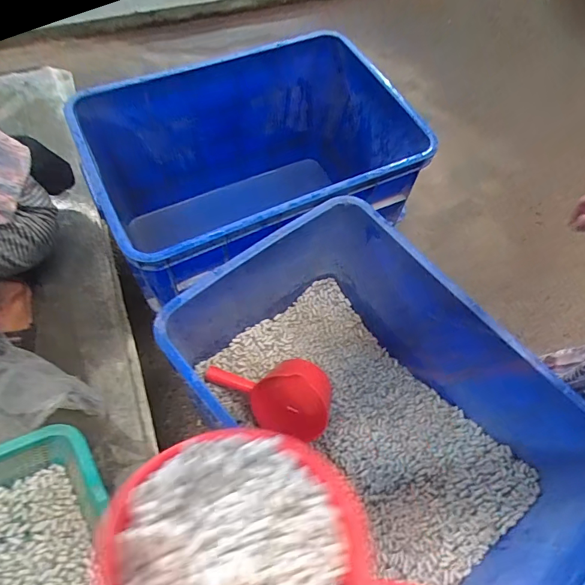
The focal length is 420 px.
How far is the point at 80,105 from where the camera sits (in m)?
0.748

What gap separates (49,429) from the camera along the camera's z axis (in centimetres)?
64.0

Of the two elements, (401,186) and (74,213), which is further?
(74,213)

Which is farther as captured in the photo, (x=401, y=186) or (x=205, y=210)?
(x=205, y=210)

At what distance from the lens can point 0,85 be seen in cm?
107.4

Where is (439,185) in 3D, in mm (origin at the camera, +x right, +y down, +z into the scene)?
(429, -313, 1238)

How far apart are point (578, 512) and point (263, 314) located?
2.084 ft

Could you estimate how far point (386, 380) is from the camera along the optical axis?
94.4 centimetres

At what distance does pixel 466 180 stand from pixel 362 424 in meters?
0.828

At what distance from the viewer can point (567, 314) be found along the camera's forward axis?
43.09 inches

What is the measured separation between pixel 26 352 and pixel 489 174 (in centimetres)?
131.5

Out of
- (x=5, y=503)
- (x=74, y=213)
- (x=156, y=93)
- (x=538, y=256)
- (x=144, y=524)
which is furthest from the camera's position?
(x=538, y=256)

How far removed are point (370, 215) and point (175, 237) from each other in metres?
0.718

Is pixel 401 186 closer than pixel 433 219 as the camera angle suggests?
Yes

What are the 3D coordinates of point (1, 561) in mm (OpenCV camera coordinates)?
(-420, 389, 611)

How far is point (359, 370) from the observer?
0.954 meters

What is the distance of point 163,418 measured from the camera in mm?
902

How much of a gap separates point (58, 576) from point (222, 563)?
1.571 ft

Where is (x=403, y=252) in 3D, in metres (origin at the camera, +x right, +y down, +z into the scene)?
(0.184, -0.067, 0.701)

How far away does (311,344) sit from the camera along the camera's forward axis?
3.172ft

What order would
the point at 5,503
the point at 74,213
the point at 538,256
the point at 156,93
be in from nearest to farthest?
the point at 5,503 → the point at 156,93 → the point at 74,213 → the point at 538,256

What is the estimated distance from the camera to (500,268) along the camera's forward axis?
46.69 inches

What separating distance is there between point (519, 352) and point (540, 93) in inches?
54.31
